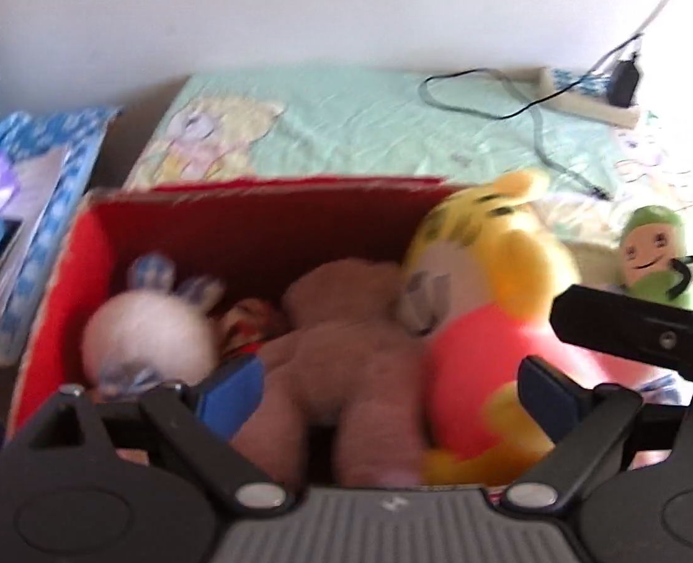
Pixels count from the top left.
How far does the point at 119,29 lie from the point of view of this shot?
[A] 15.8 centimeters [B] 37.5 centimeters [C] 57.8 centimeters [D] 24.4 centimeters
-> C
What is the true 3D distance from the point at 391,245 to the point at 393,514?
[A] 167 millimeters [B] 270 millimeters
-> B
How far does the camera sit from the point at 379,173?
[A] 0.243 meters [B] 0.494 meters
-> B
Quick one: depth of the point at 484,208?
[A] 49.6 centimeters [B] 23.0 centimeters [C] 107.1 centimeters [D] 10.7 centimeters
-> B
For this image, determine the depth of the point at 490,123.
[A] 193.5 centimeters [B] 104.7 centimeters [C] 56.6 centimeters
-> C
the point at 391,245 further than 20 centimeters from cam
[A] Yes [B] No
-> A
